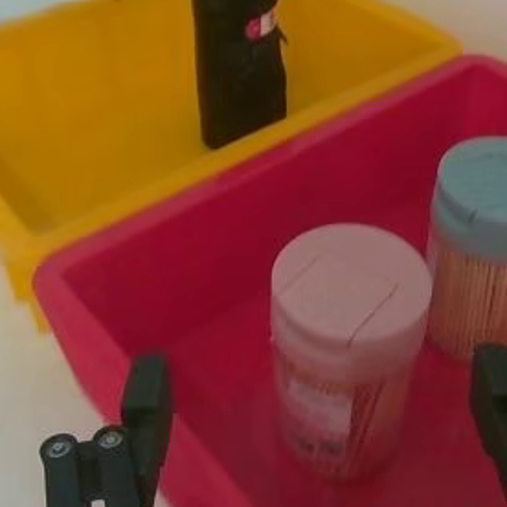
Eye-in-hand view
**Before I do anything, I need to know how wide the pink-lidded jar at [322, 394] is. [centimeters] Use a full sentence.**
The estimated width of the pink-lidded jar at [322, 394] is 4.5cm.

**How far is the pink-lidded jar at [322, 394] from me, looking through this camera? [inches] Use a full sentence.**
Relative to the camera, the pink-lidded jar at [322, 394] sits at a depth of 9.0in.

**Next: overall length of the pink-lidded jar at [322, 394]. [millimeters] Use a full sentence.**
At full length, the pink-lidded jar at [322, 394] measures close to 91mm.

